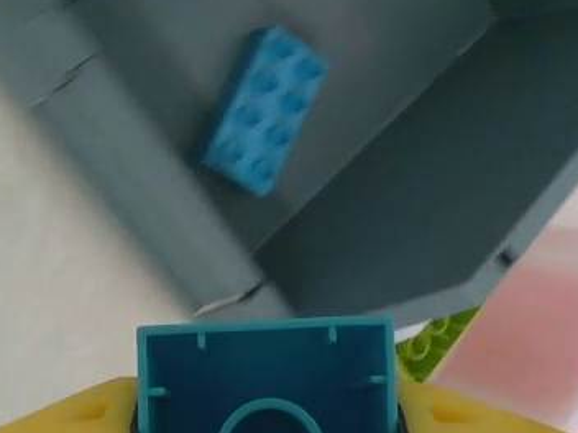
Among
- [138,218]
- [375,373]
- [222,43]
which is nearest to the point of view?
[375,373]

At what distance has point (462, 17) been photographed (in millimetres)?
337

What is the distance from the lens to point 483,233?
21.1 cm

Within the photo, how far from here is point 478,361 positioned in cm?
34.4

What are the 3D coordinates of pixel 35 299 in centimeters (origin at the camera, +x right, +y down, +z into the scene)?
(-9.6, 3.1, 24.2)

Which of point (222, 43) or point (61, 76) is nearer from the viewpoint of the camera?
point (61, 76)

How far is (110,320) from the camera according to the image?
0.848 feet

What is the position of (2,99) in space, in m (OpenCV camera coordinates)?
(-0.104, -0.043, 0.228)

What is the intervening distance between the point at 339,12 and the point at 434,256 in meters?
0.138

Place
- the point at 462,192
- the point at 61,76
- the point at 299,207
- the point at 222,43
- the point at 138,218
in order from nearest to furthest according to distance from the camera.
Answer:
the point at 61,76, the point at 138,218, the point at 462,192, the point at 222,43, the point at 299,207

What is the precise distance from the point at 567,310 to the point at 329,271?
0.511 ft

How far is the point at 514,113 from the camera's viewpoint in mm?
261

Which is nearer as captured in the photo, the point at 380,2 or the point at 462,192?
the point at 462,192

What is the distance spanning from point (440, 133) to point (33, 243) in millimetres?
174

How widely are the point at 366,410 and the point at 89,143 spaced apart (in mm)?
143

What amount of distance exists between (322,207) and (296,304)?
6.1 cm

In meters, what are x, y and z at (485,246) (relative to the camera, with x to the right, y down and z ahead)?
(0.062, 0.009, 0.206)

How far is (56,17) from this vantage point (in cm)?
17.5

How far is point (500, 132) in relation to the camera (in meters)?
0.256

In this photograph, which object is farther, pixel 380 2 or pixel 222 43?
pixel 380 2

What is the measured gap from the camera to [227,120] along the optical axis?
0.252 m

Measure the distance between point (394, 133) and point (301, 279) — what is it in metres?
0.097

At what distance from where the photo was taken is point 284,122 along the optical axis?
26.5 centimetres
